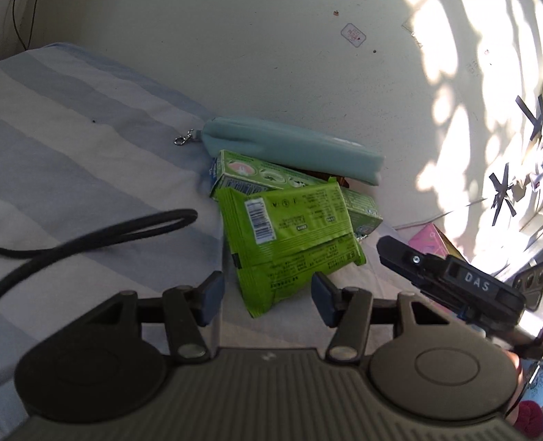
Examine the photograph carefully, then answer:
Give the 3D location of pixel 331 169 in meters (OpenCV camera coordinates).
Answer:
(0.065, -0.055, 0.267)

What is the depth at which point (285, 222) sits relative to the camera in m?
0.186

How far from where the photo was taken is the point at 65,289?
0.332 ft

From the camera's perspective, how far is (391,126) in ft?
1.192

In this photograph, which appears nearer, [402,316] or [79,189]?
[402,316]

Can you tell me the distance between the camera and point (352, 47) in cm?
28.6

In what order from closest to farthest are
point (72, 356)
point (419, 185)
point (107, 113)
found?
point (72, 356), point (107, 113), point (419, 185)

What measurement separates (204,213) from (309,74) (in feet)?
0.836

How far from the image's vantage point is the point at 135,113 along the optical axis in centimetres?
23.4

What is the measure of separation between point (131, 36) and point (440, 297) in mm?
485

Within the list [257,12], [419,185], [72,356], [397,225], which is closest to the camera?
[72,356]

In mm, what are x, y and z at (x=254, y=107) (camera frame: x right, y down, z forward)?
(-25, -167, 354)

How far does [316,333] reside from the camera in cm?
18.9

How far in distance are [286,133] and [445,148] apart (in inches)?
13.07

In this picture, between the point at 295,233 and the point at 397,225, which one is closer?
the point at 295,233

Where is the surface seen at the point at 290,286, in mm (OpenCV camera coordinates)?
(13, 47, 178)

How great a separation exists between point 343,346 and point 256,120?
25.2 centimetres

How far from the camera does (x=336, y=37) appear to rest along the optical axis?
27.8 cm

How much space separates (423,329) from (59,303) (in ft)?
0.525

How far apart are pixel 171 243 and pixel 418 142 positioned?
0.413 metres

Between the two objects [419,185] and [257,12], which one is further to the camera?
[419,185]

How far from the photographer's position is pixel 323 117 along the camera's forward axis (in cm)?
36.3

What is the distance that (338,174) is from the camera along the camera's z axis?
27.4 centimetres
